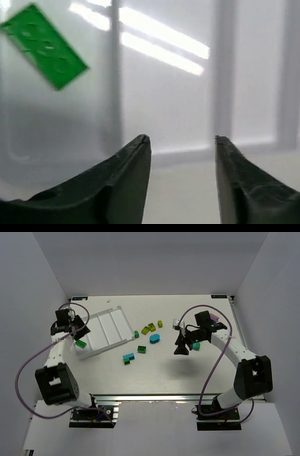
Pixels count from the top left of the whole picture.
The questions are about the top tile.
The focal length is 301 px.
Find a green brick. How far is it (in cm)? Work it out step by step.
Pixel: (44, 46)
Opposite edges: (27, 60), (59, 33)
Size in pixels = sqrt((59 - 27)**2 + (60 - 33)**2) = 42 px
Physical size ~ 3.1 cm
Depth = focal length * physical size / size in pixels = 301 * 3.1 / 42 = 22.2 cm
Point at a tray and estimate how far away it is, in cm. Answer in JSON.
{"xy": [218, 37], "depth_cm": 29.2}
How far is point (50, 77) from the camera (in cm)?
23.4
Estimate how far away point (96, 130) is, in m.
0.268
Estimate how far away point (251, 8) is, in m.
0.299
